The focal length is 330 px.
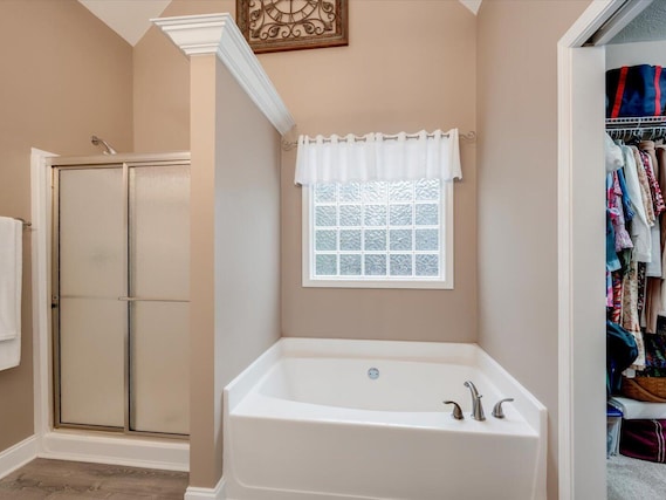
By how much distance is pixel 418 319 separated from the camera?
243cm

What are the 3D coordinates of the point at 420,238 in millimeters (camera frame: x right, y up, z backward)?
(667, 90, -2491)

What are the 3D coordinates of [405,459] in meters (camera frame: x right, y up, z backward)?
(0.33, -0.96, -1.50)

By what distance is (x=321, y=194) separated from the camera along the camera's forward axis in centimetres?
259

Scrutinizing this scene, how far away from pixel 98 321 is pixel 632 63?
12.2ft

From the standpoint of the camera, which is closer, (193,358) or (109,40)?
(193,358)

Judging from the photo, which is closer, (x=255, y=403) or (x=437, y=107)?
(x=255, y=403)

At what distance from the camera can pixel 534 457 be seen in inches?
56.6

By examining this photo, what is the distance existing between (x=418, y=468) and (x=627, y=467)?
1318mm

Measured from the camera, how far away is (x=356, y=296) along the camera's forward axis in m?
2.49

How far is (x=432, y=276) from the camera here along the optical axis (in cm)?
246

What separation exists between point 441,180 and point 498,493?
6.14ft

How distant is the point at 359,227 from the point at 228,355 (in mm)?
1363

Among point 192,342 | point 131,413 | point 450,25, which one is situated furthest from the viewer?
point 450,25

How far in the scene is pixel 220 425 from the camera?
157 centimetres

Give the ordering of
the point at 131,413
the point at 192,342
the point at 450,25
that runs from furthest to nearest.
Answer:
the point at 450,25
the point at 131,413
the point at 192,342

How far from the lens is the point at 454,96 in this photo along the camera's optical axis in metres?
2.37

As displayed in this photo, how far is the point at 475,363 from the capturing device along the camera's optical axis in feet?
7.57

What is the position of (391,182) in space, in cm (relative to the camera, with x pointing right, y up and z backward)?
(45, 52, -251)

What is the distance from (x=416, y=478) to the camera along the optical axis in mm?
1495

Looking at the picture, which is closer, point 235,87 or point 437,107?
point 235,87

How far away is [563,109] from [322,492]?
6.40 feet

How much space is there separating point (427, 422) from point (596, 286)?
0.91m
